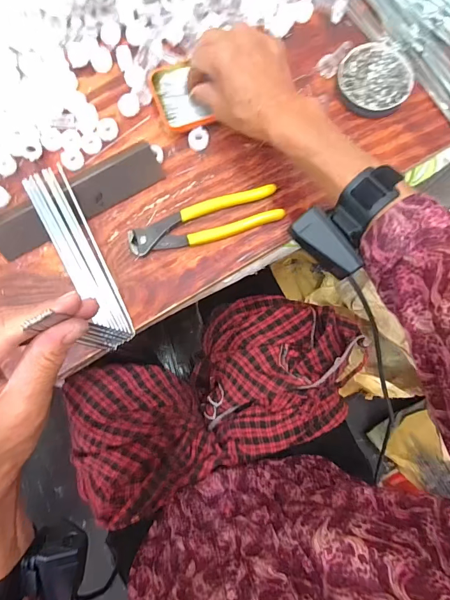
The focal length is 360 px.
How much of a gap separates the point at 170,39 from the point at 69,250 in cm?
27.5

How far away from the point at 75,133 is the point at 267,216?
23.6 cm

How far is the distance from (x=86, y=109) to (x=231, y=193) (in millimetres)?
192

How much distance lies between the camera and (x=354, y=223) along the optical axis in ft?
1.057

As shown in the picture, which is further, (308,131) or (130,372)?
(130,372)

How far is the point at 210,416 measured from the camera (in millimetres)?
570

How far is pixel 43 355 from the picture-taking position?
0.220 m

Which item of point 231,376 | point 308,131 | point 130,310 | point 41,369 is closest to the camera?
point 41,369

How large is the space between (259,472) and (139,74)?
487 mm

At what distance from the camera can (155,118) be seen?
0.424 meters

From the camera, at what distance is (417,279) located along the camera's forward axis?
0.290m

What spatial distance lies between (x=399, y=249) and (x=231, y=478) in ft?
1.086

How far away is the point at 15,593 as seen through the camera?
270mm

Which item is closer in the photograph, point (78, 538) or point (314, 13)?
point (78, 538)

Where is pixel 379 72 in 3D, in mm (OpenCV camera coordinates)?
(177, -261, 425)

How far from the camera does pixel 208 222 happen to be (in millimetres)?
406

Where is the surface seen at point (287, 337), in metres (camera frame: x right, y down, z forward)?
(0.091, 0.055, 0.532)

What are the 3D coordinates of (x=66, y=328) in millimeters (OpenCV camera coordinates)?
(-97, 17, 222)

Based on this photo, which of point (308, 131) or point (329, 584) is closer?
point (329, 584)

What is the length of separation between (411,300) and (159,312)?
242mm

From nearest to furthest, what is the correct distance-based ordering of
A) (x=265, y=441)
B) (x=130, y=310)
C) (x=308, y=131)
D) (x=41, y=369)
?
(x=41, y=369) < (x=308, y=131) < (x=130, y=310) < (x=265, y=441)

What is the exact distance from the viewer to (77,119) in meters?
0.412

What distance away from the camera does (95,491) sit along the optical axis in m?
0.496
